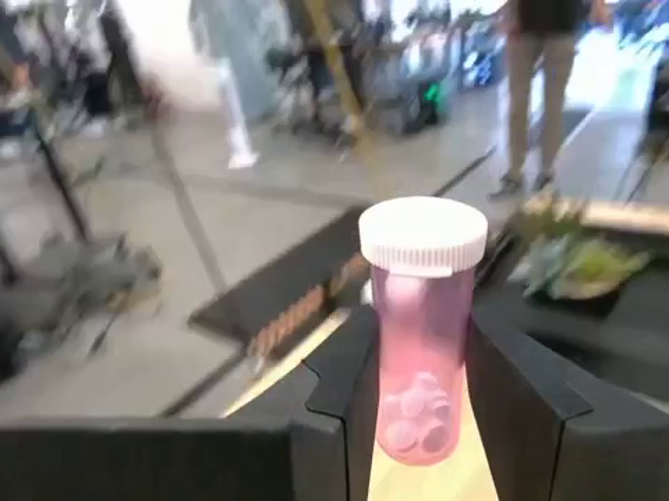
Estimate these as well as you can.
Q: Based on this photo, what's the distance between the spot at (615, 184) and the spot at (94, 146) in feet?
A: I'd say 15.9 ft.
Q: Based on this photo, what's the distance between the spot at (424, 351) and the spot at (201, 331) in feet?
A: I'd say 6.9 ft.
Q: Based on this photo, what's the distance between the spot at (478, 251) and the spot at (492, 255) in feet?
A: I'd say 1.6 ft.
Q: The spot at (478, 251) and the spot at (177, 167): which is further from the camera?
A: That's the spot at (177, 167).
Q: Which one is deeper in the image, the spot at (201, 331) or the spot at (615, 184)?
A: The spot at (615, 184) is further away.
